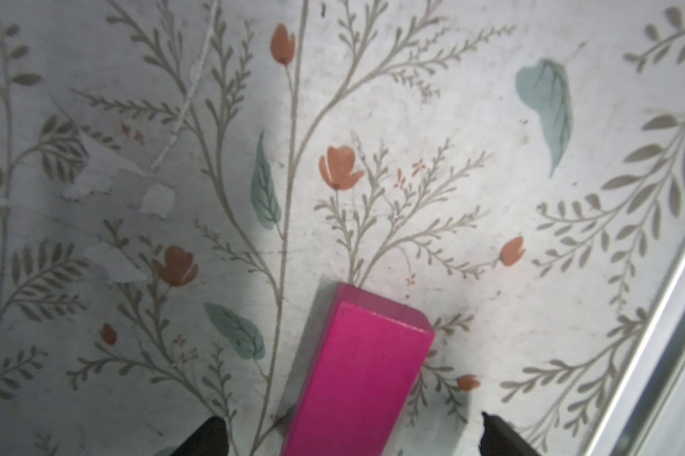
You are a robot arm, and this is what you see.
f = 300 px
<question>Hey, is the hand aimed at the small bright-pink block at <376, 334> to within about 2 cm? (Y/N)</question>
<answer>N</answer>
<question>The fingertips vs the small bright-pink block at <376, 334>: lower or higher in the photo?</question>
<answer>lower</answer>
